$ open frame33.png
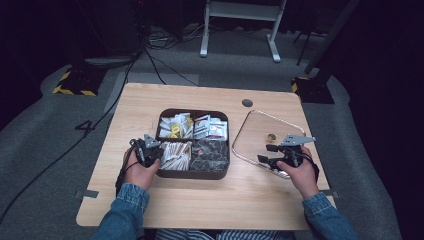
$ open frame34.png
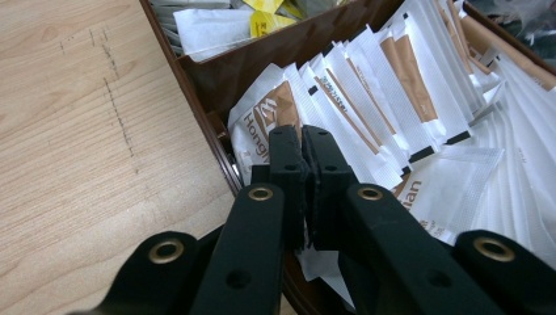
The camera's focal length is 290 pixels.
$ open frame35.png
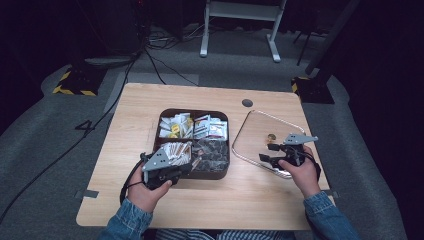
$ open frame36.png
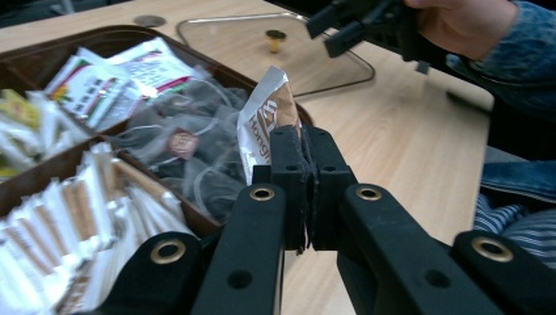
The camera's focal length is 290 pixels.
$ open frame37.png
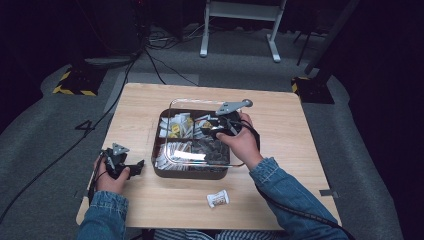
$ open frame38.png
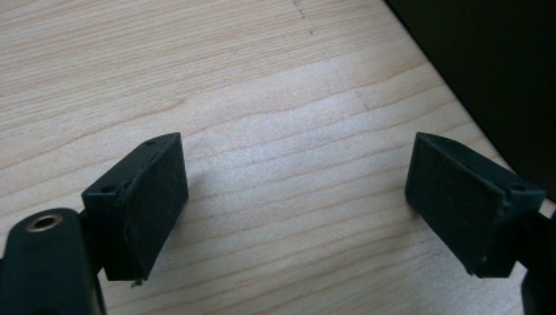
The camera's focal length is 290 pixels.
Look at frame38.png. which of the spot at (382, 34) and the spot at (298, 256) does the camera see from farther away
The spot at (382, 34), by depth.

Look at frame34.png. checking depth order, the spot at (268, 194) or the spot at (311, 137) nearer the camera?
The spot at (268, 194) is nearer the lens.

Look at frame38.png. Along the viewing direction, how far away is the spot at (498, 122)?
Estimated at 10.4 cm.

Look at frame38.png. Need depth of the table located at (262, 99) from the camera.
11.8 cm or so.

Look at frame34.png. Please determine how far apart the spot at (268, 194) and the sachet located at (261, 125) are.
About 4.8 cm.

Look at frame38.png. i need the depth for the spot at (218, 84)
Roughly 12.0 cm from the viewpoint.

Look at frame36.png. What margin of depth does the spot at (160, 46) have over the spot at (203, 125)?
By about 8.3 cm.

